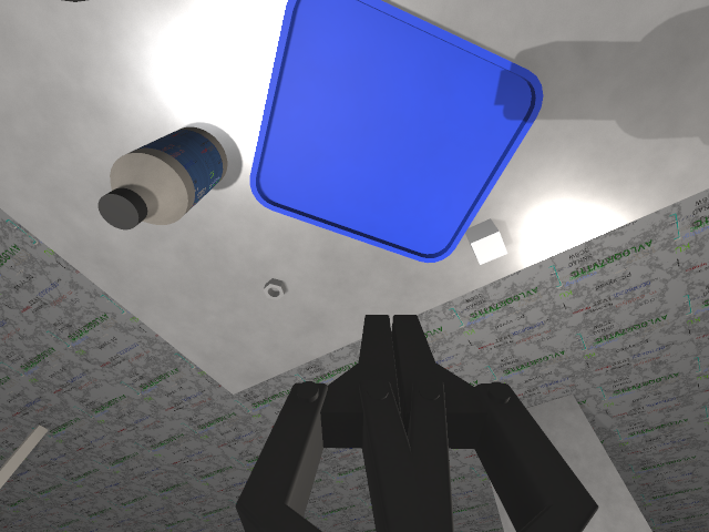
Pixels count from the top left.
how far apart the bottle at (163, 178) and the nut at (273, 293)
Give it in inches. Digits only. 9.1
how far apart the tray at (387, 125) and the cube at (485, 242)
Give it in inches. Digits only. 6.8
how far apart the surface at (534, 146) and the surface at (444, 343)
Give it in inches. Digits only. 44.0
